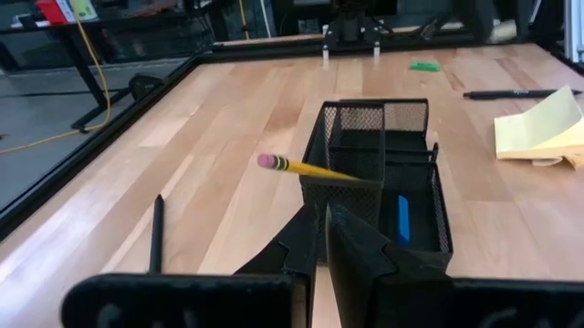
Are both of these false from the camera's view: 'the small blue block at 402,219 is left of the gripper' and 'the gripper is right of the small blue block at 402,219'? Answer in JSON.

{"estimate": "yes"}

Turning the photo 90 degrees so its right edge becomes the bottom, would the small blue block at 402,219 be below or above the gripper? Answer in JSON.

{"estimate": "below"}

